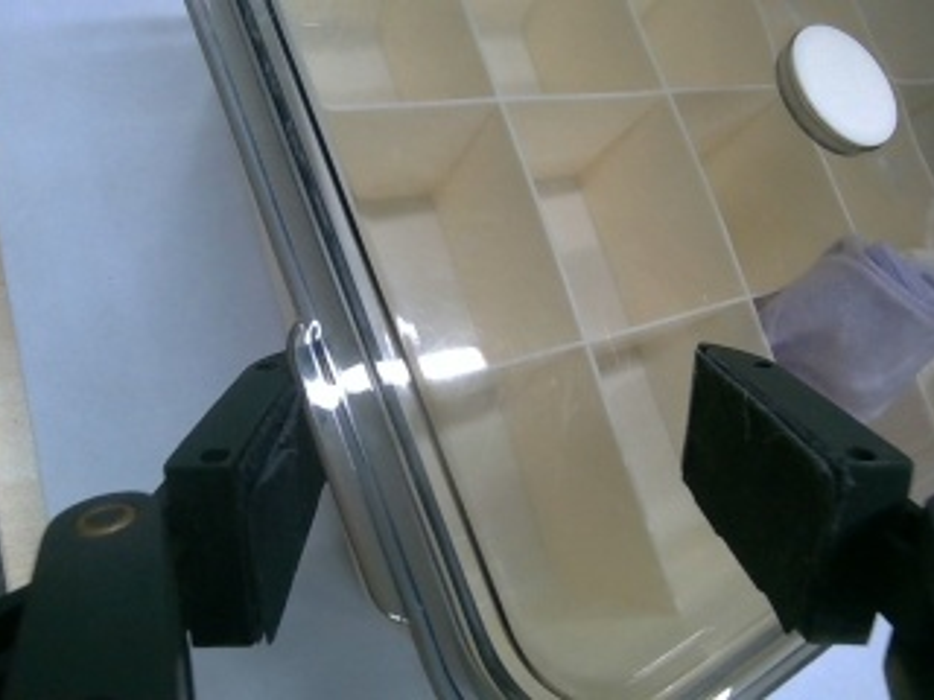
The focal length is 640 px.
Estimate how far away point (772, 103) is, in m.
0.209
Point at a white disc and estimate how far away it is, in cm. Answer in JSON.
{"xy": [839, 88], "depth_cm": 15.8}
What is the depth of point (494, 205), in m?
0.166
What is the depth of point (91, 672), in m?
0.048
